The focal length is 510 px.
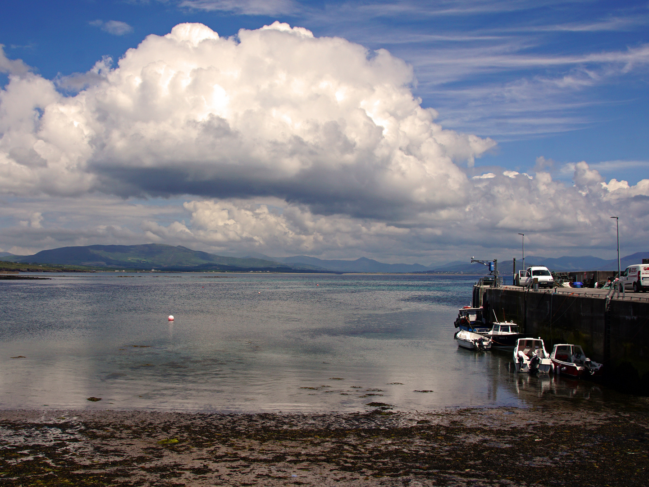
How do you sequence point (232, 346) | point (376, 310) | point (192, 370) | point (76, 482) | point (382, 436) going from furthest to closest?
1. point (376, 310)
2. point (232, 346)
3. point (192, 370)
4. point (382, 436)
5. point (76, 482)

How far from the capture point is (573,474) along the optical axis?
1358cm

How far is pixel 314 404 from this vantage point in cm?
2097

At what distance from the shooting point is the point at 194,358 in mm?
32576

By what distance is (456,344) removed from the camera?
41.9m

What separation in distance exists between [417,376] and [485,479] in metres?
15.2

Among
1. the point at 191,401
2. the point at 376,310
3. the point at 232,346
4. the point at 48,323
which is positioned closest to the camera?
the point at 191,401

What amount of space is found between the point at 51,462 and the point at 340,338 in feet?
106

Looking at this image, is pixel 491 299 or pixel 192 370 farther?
pixel 491 299

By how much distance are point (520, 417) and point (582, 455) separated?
14.5 ft

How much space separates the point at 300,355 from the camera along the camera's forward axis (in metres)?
34.9

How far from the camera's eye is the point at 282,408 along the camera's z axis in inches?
788

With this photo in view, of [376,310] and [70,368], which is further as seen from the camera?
[376,310]

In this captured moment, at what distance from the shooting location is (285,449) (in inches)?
587

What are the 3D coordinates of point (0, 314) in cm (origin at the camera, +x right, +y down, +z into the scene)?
(-3964, 880, 5970)

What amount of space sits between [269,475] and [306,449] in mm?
2297

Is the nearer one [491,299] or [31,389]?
[31,389]

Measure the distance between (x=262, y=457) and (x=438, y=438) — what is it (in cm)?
583

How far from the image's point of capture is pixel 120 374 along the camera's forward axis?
26.8 m

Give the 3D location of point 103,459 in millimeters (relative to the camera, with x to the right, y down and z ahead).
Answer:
(-6071, 5943, 13547)

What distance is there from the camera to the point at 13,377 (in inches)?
1000

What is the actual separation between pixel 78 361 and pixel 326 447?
21.7 meters

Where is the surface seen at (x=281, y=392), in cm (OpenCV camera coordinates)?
(-200, 686, 2317)
